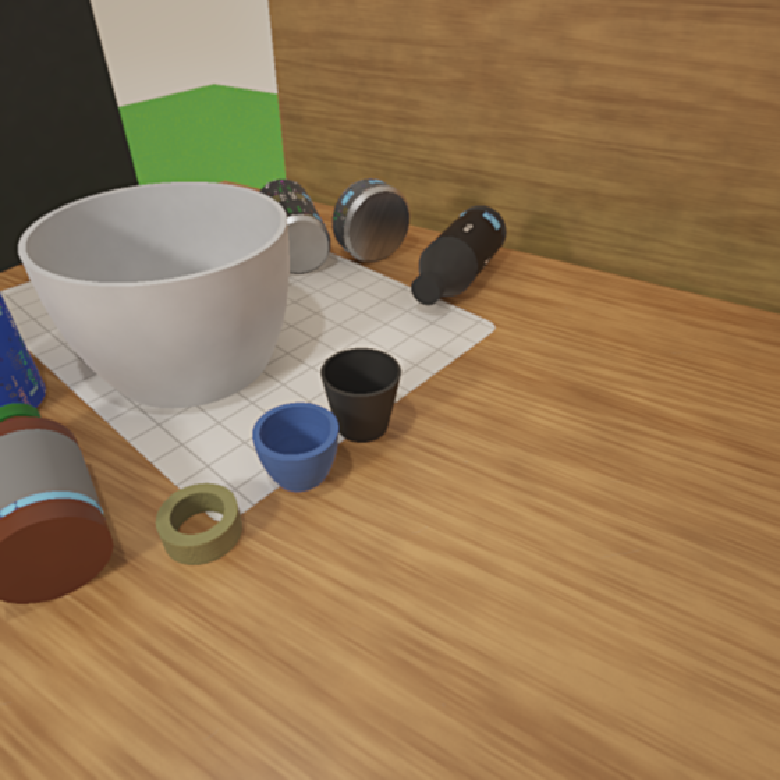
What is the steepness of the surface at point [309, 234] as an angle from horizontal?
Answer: ~90 deg
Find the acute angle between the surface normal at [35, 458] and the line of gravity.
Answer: ~19 deg
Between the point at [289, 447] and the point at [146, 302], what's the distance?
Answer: ~132 millimeters
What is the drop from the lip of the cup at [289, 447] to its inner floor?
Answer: ~37 millimeters
